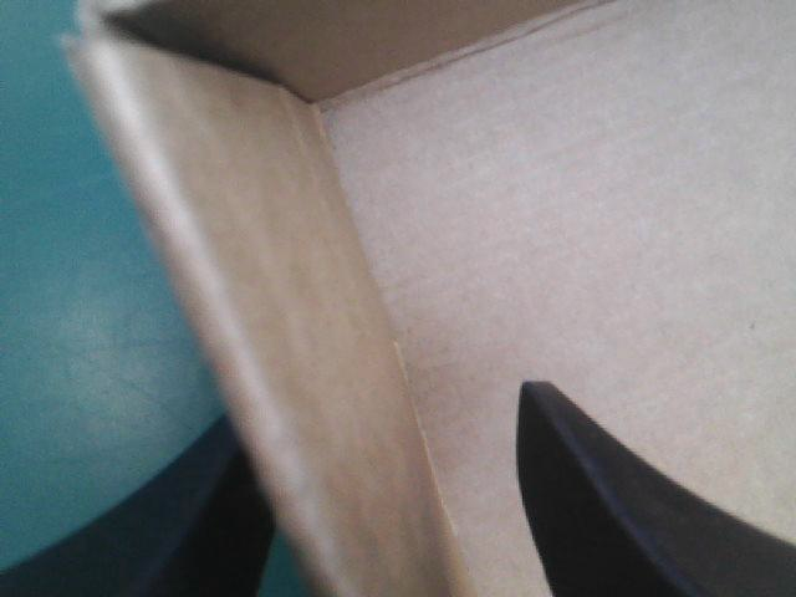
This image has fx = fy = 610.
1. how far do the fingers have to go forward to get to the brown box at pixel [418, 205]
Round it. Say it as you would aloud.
Four centimetres
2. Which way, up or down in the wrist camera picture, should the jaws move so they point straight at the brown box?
Up
